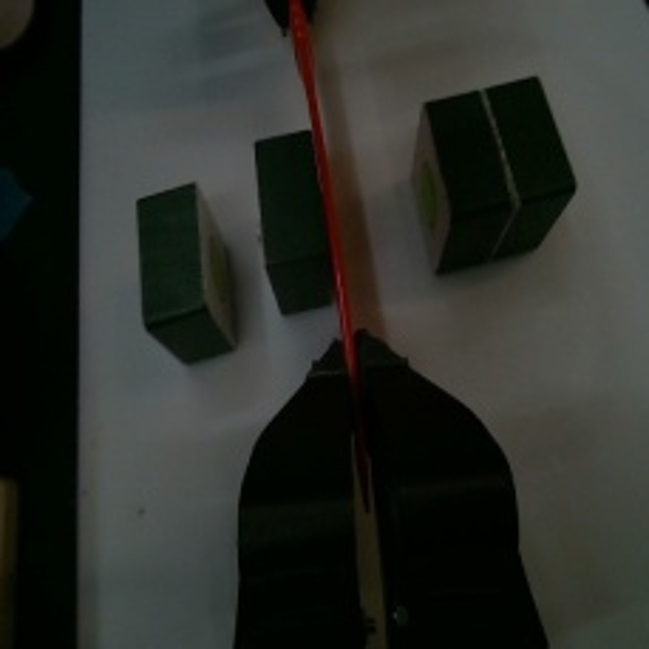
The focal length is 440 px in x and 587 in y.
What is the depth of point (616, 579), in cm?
14.4
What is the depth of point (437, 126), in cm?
14.9
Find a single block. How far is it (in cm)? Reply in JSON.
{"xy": [290, 222], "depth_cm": 14.2}
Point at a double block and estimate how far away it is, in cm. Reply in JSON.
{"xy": [491, 174], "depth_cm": 14.3}
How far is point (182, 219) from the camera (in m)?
0.15
